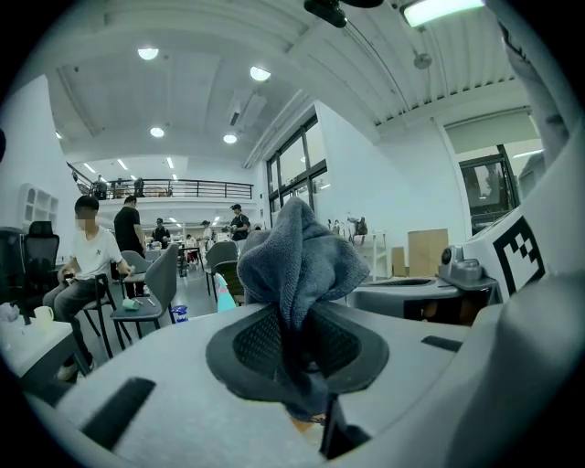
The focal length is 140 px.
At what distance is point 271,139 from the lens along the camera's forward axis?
15.111ft

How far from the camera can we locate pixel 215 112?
3.099 metres

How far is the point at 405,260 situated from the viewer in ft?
6.121

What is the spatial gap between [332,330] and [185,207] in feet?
20.535

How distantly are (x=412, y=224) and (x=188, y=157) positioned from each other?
7297mm

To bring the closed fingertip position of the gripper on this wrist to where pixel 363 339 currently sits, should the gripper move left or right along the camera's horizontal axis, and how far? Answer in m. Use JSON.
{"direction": "right", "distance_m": 0.024}

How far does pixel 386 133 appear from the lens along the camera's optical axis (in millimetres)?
1837

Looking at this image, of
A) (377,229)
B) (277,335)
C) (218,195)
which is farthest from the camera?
(218,195)

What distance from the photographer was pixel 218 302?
1.627 ft

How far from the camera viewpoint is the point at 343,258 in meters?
0.101

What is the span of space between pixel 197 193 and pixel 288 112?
14.608ft

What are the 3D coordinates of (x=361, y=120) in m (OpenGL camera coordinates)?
(1.010, 1.644, -1.556)

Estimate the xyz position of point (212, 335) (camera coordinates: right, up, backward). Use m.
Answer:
(-0.036, -0.047, -0.049)

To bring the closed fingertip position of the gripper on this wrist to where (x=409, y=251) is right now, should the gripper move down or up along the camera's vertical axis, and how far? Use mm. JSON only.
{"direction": "down", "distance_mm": 250}

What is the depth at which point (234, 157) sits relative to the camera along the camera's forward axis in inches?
217.06

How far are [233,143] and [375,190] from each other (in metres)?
5.360

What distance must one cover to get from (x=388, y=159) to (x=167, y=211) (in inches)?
268.51

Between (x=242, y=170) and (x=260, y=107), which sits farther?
(x=242, y=170)

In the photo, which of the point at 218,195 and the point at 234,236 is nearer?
the point at 234,236

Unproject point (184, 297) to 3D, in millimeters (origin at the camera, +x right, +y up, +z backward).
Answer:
(-1900, -1144, -1935)

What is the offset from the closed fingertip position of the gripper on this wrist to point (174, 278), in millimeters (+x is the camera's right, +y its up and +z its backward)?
(-794, -251, -621)

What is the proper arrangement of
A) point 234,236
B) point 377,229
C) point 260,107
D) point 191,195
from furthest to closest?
point 191,195 > point 260,107 > point 234,236 > point 377,229

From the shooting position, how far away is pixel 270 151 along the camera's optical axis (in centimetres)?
499.3

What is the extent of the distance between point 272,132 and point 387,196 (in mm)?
4329

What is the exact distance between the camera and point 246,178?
19.928 feet

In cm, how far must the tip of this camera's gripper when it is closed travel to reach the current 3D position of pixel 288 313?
2.9

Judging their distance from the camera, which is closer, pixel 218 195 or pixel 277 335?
pixel 277 335
